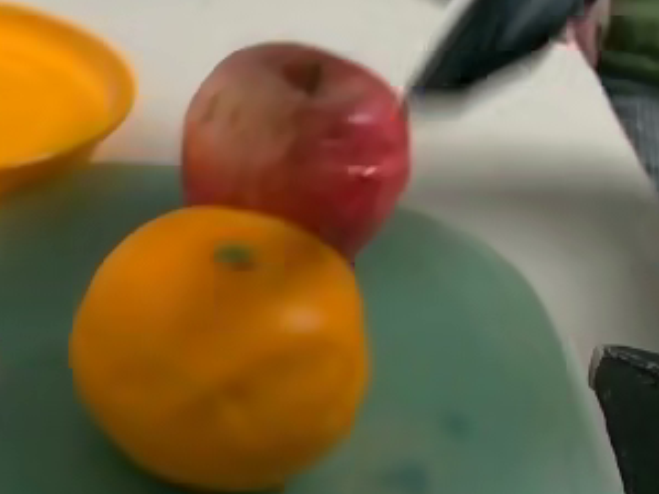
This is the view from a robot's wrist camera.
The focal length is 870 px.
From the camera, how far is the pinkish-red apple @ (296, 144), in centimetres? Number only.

26.6

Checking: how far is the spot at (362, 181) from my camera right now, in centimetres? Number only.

27.6

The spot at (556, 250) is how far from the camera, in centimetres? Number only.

36.6

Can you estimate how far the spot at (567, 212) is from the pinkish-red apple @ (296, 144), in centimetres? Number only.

17.6

